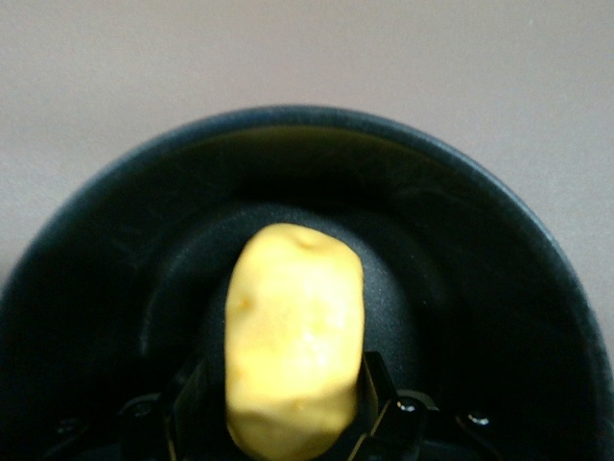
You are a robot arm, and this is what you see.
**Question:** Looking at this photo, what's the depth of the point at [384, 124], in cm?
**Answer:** 10.3 cm.

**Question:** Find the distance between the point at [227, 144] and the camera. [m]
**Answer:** 0.110 m.

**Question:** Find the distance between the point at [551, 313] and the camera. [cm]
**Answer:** 11.0 cm.

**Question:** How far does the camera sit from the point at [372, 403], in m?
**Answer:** 0.129 m.

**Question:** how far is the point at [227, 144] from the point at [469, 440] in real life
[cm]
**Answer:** 10.6 cm.

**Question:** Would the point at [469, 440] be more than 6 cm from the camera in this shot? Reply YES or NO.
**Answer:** YES.

